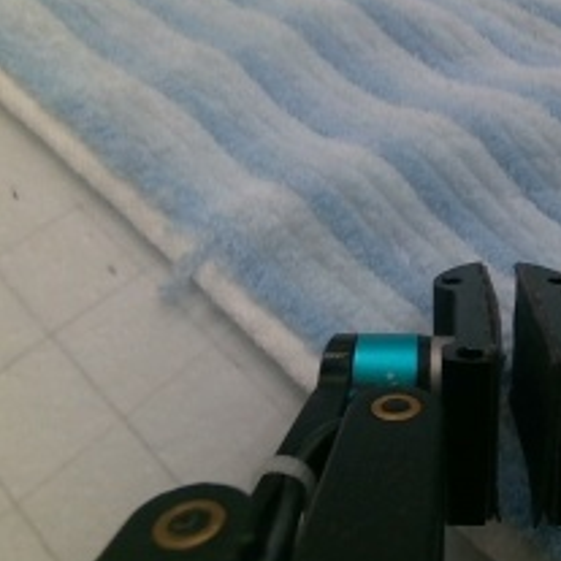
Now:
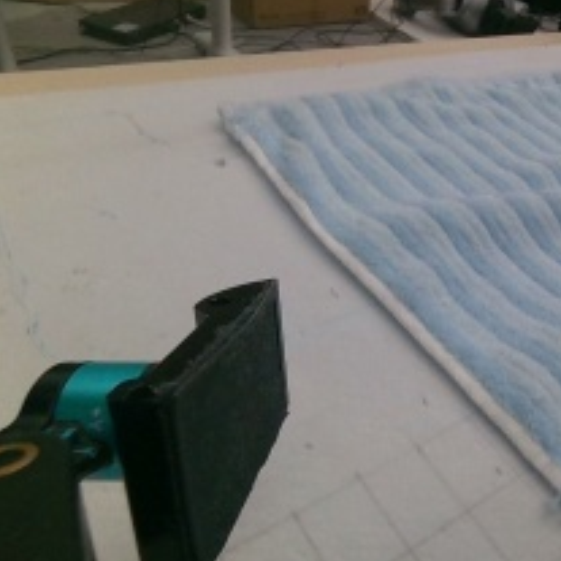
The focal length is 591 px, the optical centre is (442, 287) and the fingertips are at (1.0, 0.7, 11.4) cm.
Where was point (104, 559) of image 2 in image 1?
out of view
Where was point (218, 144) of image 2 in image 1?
out of view
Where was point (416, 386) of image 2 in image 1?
[7, 176]
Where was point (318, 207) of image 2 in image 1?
out of view
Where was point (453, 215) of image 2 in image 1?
out of view
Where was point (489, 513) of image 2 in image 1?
[85, 333]
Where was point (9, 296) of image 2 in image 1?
out of view
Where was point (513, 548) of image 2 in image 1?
[116, 370]
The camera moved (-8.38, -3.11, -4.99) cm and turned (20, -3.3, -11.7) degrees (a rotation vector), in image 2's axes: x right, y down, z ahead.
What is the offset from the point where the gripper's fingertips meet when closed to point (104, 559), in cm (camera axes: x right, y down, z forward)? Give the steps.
Same point in image 1: out of view, so can't triangulate
Depth by eye ≈ 13.4 cm
Right of the camera ≈ -7.8 cm
Down from the camera ≈ 6.3 cm
Offset = (right, down, depth) - fingertips = (-7.8, 6.3, 13.4) - (1.0, 0.7, 11.4) = (-8.8, 5.6, 2.0) cm
If I closed now, would that point be between the fingertips? no
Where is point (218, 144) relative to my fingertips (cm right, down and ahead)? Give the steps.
Same point in image 1: out of view, so can't triangulate
Depth by eye ≈ 28.5 cm
Right of the camera = (x - centre x) * depth / focal length = (218 - 442) * 28.5 / 591 = -10.8 cm
Down from the camera = (y - centre y) * depth / focal length = (144 - 287) * 28.5 / 591 = -6.9 cm
Offset = (right, down, depth) - fingertips = (-10.8, -6.9, 28.5) - (1.0, 0.7, 11.4) = (-11.8, -7.6, 17.1) cm
If I closed now, would that point be between the fingertips? no
